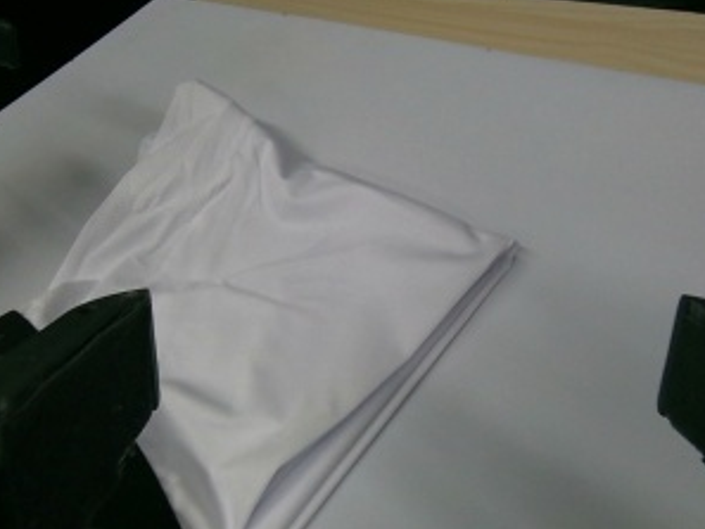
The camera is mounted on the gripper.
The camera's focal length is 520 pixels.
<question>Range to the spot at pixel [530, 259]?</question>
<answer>22 cm</answer>
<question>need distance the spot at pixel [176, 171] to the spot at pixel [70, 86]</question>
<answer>27 cm</answer>
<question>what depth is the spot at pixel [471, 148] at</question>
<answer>27 cm</answer>
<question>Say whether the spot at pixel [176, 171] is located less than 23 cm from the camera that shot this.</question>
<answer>No</answer>
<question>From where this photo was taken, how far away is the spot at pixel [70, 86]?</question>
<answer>48 cm</answer>
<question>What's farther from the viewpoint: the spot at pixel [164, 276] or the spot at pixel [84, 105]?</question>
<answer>The spot at pixel [84, 105]</answer>
